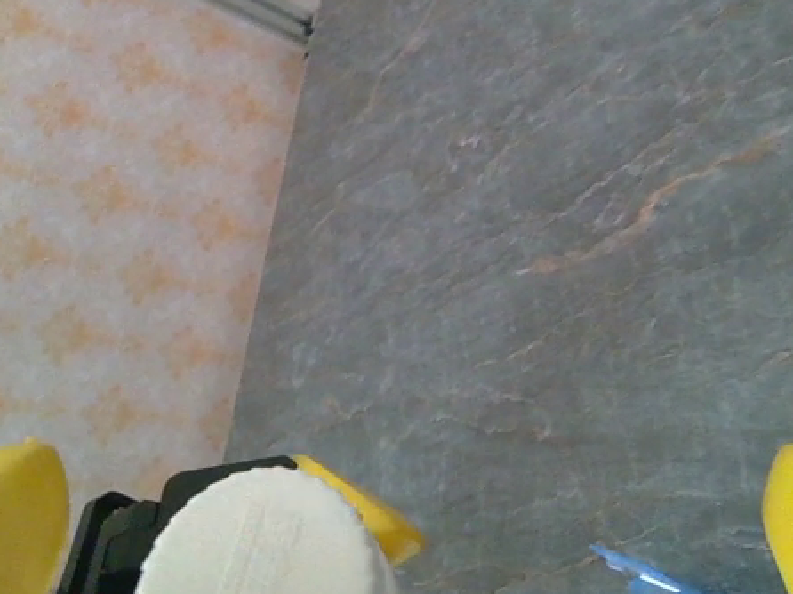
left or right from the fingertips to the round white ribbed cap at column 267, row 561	Left
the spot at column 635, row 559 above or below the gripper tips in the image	Below
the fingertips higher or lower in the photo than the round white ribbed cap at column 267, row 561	Higher
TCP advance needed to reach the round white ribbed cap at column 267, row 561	0.5 inches
